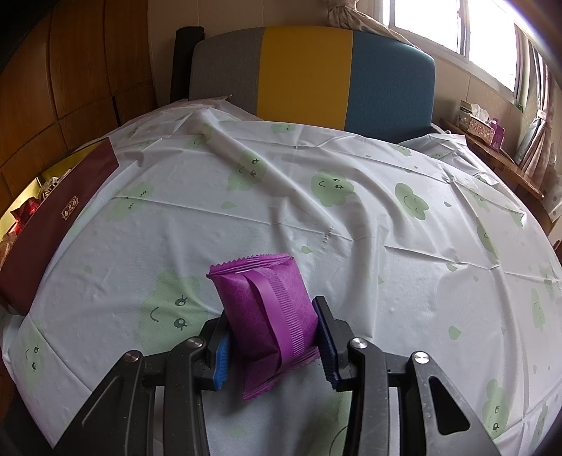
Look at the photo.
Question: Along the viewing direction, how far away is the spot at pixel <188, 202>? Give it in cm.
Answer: 18.7 centimetres

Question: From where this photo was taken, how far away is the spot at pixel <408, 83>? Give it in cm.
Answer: 54.7 centimetres

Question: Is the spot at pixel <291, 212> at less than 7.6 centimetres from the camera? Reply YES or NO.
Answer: NO

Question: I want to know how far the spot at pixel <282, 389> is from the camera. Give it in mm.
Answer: 89 millimetres

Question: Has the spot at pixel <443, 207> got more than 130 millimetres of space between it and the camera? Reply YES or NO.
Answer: YES

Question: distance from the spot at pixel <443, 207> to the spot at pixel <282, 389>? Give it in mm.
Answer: 259 millimetres

